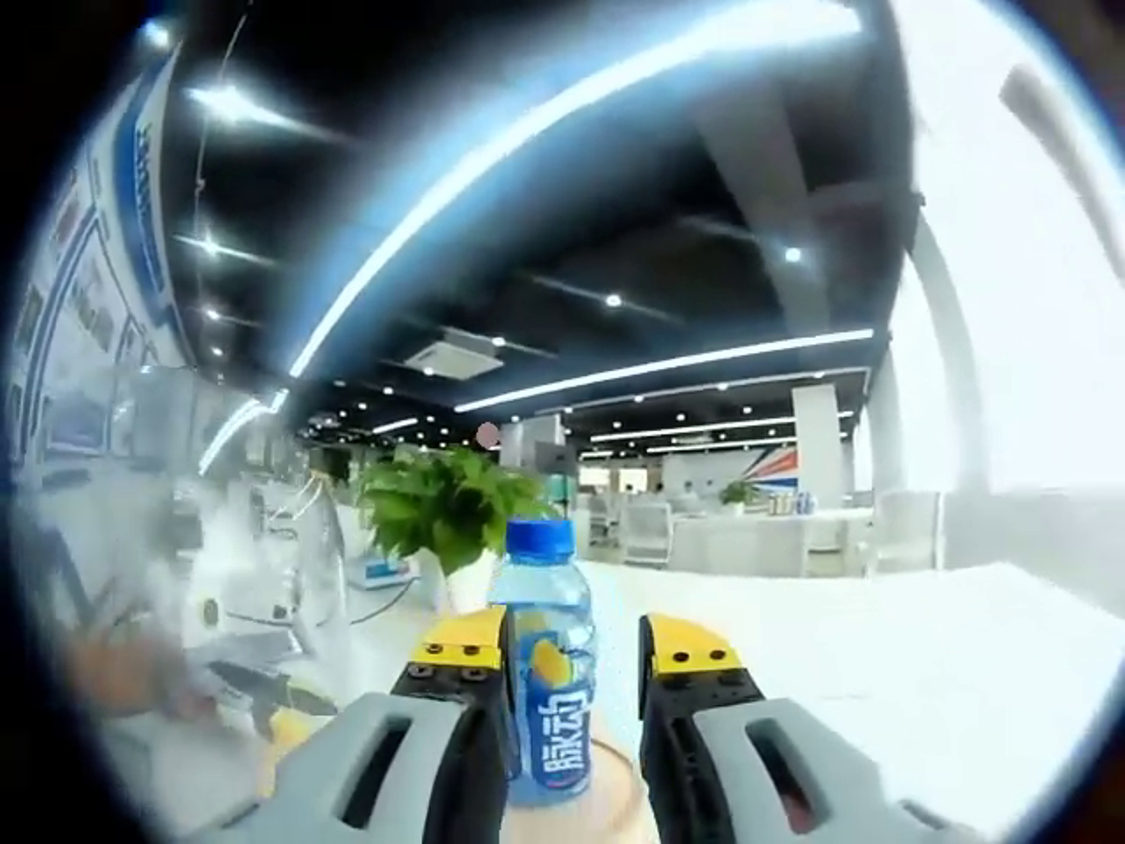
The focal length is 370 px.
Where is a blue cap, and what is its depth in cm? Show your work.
Pixel: (545, 540)
Opposite edges: (507, 540), (573, 540)
Size in pixels = 573 - 507 = 66 px
Real size ≈ 3.7 cm
Depth = focal length * real size / size in pixels = 370 * 3.7 / 66 = 20.7 cm
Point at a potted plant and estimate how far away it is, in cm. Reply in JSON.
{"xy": [440, 509], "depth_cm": 57.0}
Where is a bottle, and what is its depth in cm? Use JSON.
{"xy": [540, 584], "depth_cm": 18.7}
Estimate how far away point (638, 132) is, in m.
1.630
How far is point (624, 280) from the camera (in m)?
2.987
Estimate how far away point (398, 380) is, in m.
4.580
